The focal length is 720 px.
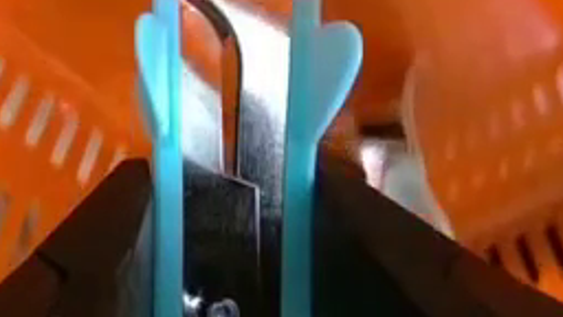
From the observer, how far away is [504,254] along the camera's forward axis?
178 mm

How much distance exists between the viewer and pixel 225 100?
9.0cm

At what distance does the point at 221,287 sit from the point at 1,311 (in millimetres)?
34

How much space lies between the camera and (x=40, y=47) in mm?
143

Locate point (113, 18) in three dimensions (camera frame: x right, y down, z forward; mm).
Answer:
(-34, -28, 139)

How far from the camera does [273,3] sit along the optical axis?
0.303ft

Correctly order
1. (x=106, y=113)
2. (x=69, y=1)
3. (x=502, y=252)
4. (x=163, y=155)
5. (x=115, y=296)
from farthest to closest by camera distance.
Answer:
(x=502, y=252) > (x=106, y=113) > (x=69, y=1) > (x=163, y=155) > (x=115, y=296)

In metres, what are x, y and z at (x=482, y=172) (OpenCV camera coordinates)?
(0.044, 0.002, 0.171)

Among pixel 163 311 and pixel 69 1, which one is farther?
pixel 69 1

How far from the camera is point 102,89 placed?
0.151 m

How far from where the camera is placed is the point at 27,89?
0.461 ft

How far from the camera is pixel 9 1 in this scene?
0.134 metres

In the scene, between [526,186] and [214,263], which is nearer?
[214,263]

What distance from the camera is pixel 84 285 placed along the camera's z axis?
0.067m

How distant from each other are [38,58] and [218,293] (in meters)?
0.077

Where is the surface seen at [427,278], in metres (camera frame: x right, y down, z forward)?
(0.014, 0.011, 0.073)

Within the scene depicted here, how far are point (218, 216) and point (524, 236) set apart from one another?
106mm

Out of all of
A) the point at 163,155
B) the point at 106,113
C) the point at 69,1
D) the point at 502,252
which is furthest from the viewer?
the point at 502,252

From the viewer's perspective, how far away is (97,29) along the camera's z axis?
0.141 metres

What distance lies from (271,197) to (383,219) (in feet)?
0.046

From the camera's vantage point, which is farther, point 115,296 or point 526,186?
point 526,186

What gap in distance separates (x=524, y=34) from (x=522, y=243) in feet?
0.187
